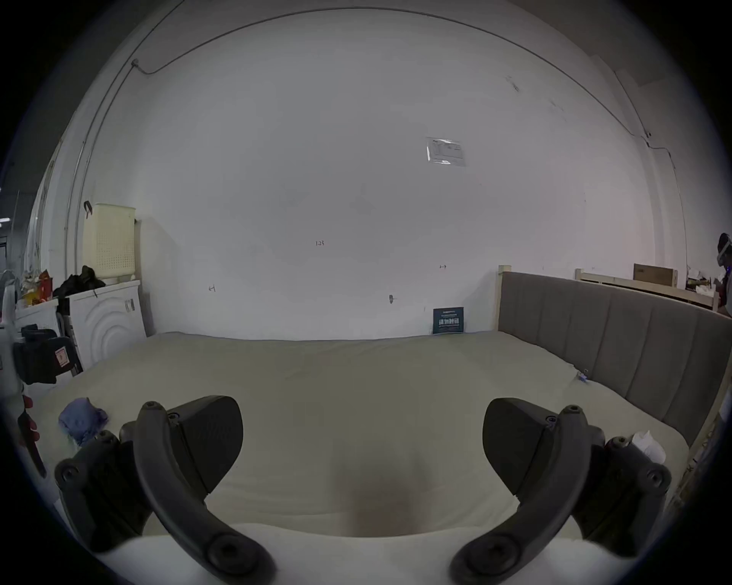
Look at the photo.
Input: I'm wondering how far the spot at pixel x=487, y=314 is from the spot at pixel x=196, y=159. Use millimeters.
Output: approx. 1962 millimeters
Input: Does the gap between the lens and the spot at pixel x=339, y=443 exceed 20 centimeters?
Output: yes
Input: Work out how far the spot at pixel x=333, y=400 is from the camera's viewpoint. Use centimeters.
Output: approx. 53.8 centimeters
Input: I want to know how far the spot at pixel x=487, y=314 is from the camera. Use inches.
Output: approx. 43.3 inches
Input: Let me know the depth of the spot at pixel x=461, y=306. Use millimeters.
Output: approx. 1087 millimeters
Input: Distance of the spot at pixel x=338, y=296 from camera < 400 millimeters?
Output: no
